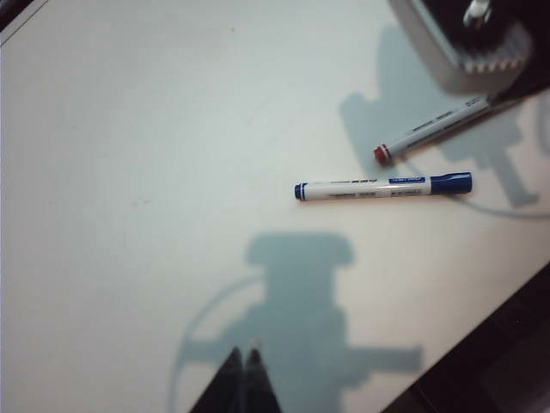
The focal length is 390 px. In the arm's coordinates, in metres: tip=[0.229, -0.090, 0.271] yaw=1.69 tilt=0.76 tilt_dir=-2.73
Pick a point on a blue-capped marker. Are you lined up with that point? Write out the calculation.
Blue-capped marker: pixel (449, 184)
Going straight down, the gripper lands at: (346, 316)
Error right in the picture: about 0.084 m
Error up in the picture: about 0.108 m
Picture right, in the arm's axes = (cos(yaw), sin(yaw)) = (cos(1.69), sin(1.69)) = (-0.119, 0.993)
Picture up, in the arm's axes = (-sin(yaw), cos(yaw)) = (-0.993, -0.119)
Move = error right * picture right + error up * picture up = 0.084 * (-0.119, 0.993) + 0.108 * (-0.993, -0.119) = (-0.117, 0.071) m
New position = tip + move = (0.229, -0.090) + (-0.117, 0.071) = (0.112, -0.019) m
Distance to move = sqrt((-0.117)^2 + 0.071^2) = 0.137 m
Lined up (within 0.02 m)? 0.137 >= 0.02, so no
